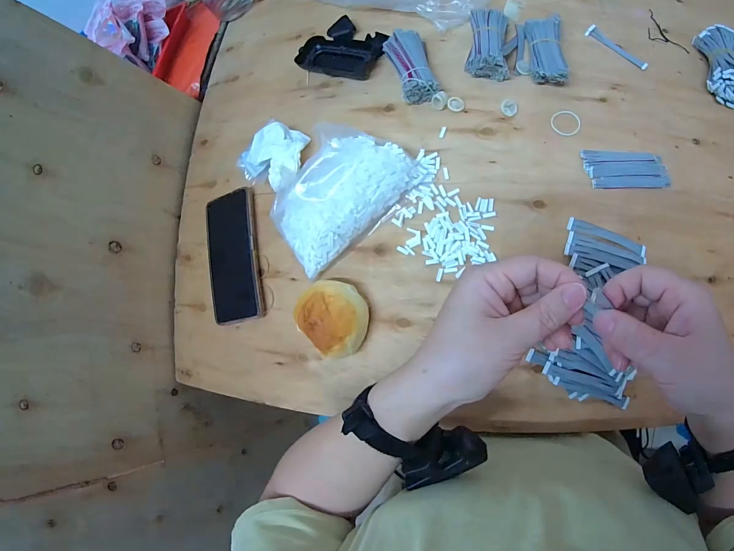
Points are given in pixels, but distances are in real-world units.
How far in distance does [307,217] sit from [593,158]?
12.14 inches

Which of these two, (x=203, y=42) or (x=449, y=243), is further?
(x=203, y=42)

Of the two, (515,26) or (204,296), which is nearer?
(515,26)

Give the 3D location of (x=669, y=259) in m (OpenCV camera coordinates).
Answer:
(0.310, -0.016, 0.297)

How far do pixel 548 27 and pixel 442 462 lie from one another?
1.487 ft

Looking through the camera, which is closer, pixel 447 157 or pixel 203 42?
pixel 447 157

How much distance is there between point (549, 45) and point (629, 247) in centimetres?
24.0

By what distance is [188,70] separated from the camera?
525mm

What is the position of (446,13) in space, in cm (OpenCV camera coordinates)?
(8.8, -33.9, 39.3)

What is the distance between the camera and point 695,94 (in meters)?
0.285

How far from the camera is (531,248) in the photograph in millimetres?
345

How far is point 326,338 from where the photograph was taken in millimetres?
366

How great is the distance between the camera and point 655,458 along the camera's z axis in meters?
0.175

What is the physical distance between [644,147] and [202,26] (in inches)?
28.37

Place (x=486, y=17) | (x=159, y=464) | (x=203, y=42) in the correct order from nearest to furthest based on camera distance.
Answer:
(x=486, y=17) < (x=159, y=464) < (x=203, y=42)

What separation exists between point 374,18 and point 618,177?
1.224 feet

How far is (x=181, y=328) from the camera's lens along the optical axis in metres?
0.501

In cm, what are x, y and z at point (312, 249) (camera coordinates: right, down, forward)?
(-5.8, -2.7, 39.4)

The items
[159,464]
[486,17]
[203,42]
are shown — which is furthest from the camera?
[203,42]

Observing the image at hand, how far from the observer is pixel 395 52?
38.3cm

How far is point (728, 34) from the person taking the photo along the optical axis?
0.226 m

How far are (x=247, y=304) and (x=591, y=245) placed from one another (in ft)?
1.269

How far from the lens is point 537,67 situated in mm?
335
